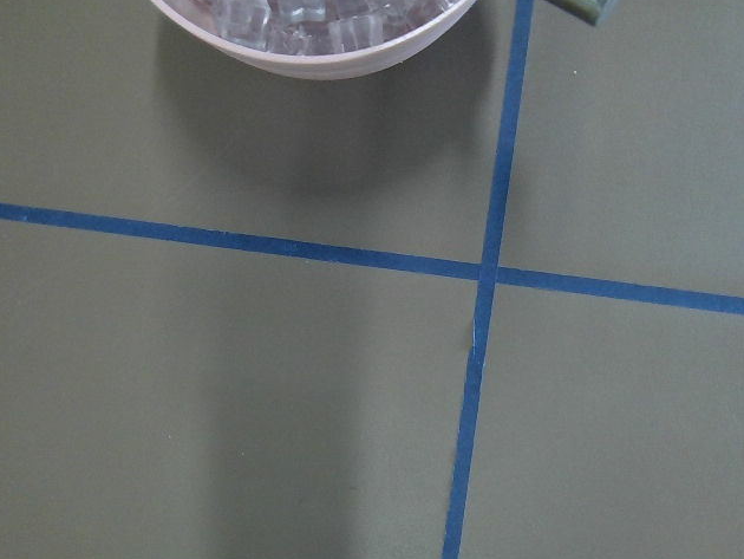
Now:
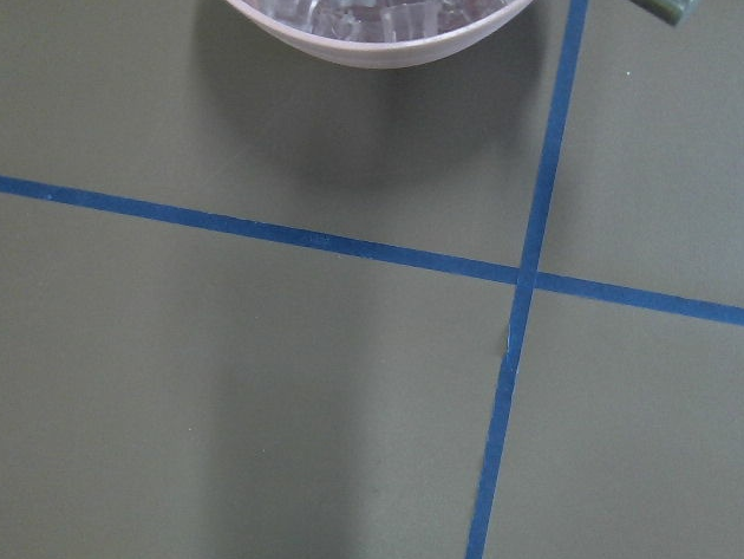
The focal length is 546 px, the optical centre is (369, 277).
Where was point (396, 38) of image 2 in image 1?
[344, 49]
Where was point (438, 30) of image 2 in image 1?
[384, 39]
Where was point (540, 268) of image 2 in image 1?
[500, 264]
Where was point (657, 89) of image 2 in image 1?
[603, 86]
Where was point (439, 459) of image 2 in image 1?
[414, 453]
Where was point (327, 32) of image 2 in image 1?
[280, 48]
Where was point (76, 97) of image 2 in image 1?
[46, 121]
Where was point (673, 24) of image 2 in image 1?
[593, 24]
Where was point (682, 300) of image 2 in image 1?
[639, 287]
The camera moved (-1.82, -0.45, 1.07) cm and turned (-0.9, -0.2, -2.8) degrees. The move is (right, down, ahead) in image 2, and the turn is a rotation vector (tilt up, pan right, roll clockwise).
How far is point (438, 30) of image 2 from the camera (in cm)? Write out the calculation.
In image 1: (384, 39)
Lens distortion: small
Without the rotation = (384, 39) rotated by (0.9, 0.2, 2.8) degrees = (398, 30)
Parallax in x = 398 - 438 = -40 px
Pixels from centre = 398 - 369 = 29 px
Depth = (focal length × move right - pixels from centre × move ahead) / parallax = (546 × (-1.82) - 29 × 1.07) / (-40) = (-993.72 - 31.03) / (-40) = -1024.75 / (-40) = 25.6 cm
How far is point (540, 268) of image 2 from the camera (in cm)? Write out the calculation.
In image 1: (500, 264)
Lens distortion: small
Without the rotation = (500, 264) rotated by (0.9, 0.2, 2.8) degrees = (503, 262)
Parallax in x = 503 - 540 = -37 px
Pixels from centre = 503 - 369 = 134 px
Depth = (focal length × move right - pixels from centre × move ahead) / parallax = (546 × (-1.82) - 134 × 1.07) / (-37) = (-993.72 - 143.38) / (-37) = -1137.1 / (-37) = 30.7 cm
